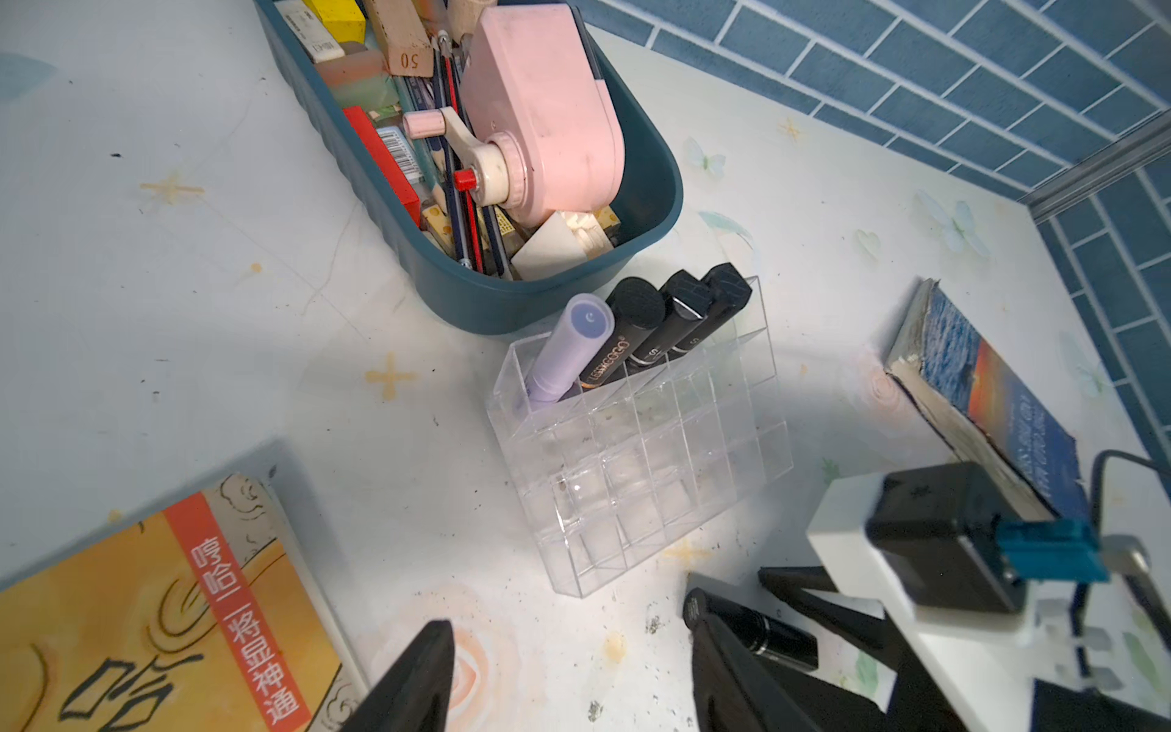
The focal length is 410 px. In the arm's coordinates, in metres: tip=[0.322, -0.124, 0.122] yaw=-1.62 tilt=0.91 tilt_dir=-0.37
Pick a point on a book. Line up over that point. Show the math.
Book: pixel (177, 629)
Going straight down, the gripper lands at: (485, 596)
Error right in the image ≈ -0.106 m
Error up in the image ≈ -0.005 m
Image right, in the arm's axes = (cos(yaw), sin(yaw)) = (cos(-1.62), sin(-1.62)) = (-0.049, -0.999)
Image up, in the arm's axes = (-sin(yaw), cos(yaw)) = (0.999, -0.049)
Move = error right * image right + error up * image up = -0.106 * (-0.049, -0.999) + (-0.005) * (0.999, -0.049) = (0.000, 0.106) m
Target = tip + move = (0.322, -0.124) + (0.000, 0.106) = (0.322, -0.018) m
Distance to move = sqrt(0.000^2 + 0.106^2) = 0.106 m
Already lined up (within 0.02 m)? 0.106 >= 0.02, so no
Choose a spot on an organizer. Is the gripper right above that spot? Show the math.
Organizer: pixel (644, 453)
Going straight down, the gripper lands at: (485, 596)
Error right in the image ≈ 0.087 m
Error up in the image ≈ 0.068 m
Image right, in the arm's axes = (cos(yaw), sin(yaw)) = (cos(-1.62), sin(-1.62)) = (-0.049, -0.999)
Image up, in the arm's axes = (-sin(yaw), cos(yaw)) = (0.999, -0.049)
Move = error right * image right + error up * image up = 0.087 * (-0.049, -0.999) + 0.068 * (0.999, -0.049) = (0.064, -0.090) m
Target = tip + move = (0.322, -0.124) + (0.064, -0.090) = (0.386, -0.214) m
Distance to move = sqrt(0.064^2 + (-0.090)^2) = 0.110 m
Lined up (within 0.02 m)? 0.110 >= 0.02, so no
